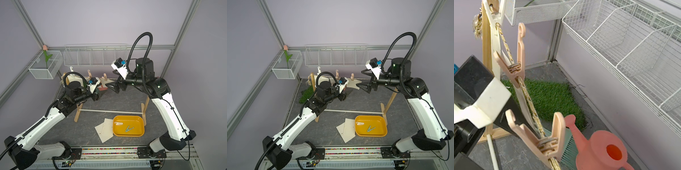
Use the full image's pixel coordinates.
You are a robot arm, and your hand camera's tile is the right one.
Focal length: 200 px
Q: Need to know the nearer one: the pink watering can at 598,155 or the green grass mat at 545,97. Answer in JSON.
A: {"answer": "pink watering can"}
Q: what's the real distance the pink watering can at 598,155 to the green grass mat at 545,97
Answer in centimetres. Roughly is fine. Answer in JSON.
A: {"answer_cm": 27}
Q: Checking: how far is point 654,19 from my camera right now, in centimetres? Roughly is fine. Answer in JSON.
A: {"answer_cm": 58}
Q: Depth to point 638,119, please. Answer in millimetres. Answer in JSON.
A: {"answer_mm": 705}
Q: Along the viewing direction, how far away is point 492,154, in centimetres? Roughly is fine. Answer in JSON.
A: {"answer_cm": 56}
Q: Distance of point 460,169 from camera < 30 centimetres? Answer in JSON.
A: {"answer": true}
